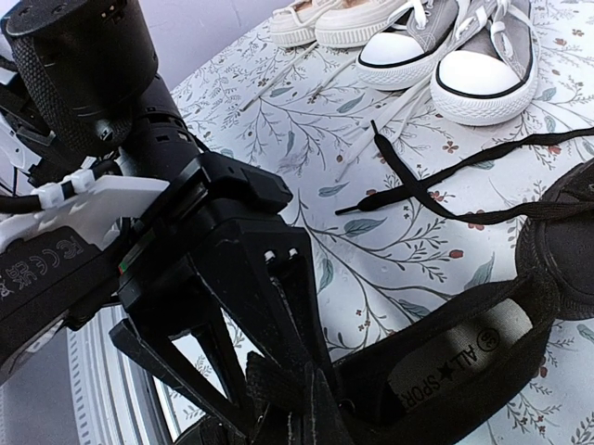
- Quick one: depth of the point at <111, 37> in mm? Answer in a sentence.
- The camera sees the point at <111, 37> at a depth of 93 mm.
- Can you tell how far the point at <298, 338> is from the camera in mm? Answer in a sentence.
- The camera is separated from the point at <298, 338> by 109 mm.
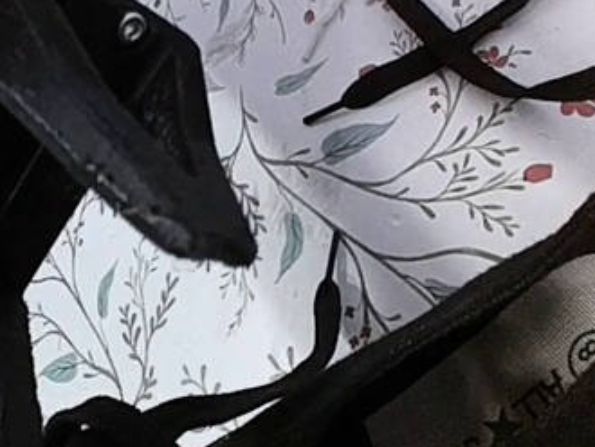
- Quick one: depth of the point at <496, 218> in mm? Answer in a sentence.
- The camera sees the point at <496, 218> at a depth of 182 mm.
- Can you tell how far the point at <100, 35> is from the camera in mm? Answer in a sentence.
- The camera is separated from the point at <100, 35> by 117 mm.
